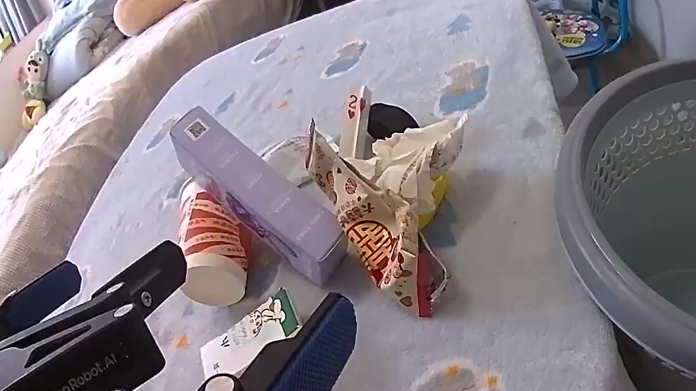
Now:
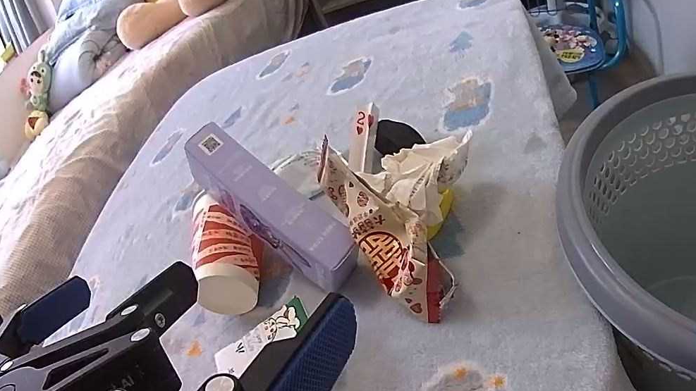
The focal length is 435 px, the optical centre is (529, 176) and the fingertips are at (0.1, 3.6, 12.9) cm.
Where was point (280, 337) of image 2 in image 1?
[275, 334]
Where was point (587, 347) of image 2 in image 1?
[586, 346]
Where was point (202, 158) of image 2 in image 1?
[188, 143]
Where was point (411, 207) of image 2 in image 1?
[402, 194]
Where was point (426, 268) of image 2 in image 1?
[417, 260]
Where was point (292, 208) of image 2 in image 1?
[279, 196]
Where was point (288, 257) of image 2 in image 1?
[275, 247]
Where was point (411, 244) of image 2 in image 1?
[401, 233]
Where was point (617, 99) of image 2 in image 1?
[618, 84]
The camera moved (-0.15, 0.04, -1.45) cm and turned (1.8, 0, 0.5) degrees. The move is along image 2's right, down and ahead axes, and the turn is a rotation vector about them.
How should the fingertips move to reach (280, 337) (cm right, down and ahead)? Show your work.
In image 1: (275, 334)
Lens distortion: too large to triangulate
Depth by eye: about 21.6 cm
Right of the camera: about -14.9 cm
Down from the camera: about 9.6 cm
From the fingertips = (right, down, depth) - fingertips = (-14.9, 9.6, 21.6) - (0.1, 3.6, 12.9) = (-15.0, 6.0, 8.7) cm
Between the fingers? no
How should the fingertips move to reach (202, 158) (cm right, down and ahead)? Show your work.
In image 1: (188, 143)
Lens distortion: too large to triangulate
Depth by eye: about 23.5 cm
Right of the camera: about -22.4 cm
Down from the camera: about -1.3 cm
From the fingertips = (right, down, depth) - fingertips = (-22.4, -1.3, 23.5) - (0.1, 3.6, 12.9) = (-22.5, -4.9, 10.6) cm
Between the fingers? no
